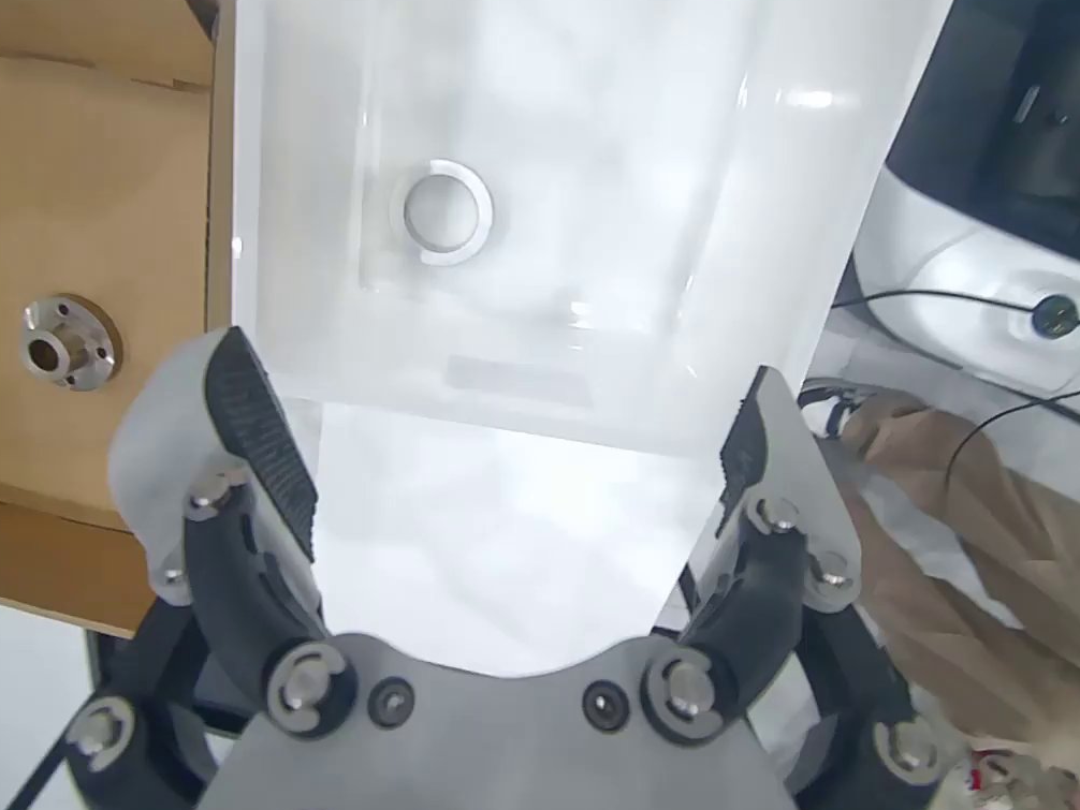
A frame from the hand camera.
Question: Do you know how wide the silver flanged hub is in mm?
Answer: 55

Question: Hey, which is nearer the camera, the silver flanged hub or the translucent white plastic bin?
Answer: translucent white plastic bin

Question: need distance the translucent white plastic bin at (310,98) to the silver flanged hub at (67,340)
Report lengths in mm.
Answer: 191

